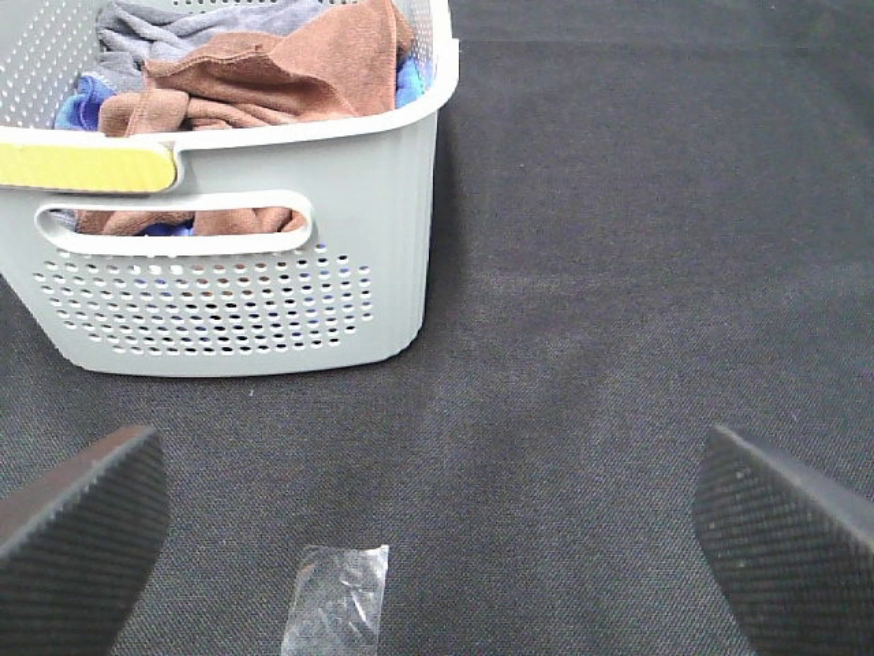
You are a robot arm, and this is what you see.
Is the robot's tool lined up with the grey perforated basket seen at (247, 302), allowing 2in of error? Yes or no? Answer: no
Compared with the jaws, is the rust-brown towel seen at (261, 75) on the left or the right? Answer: left
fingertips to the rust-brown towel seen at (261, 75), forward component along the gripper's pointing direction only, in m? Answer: 0.359m
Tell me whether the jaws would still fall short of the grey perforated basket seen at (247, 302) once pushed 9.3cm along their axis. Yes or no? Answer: yes
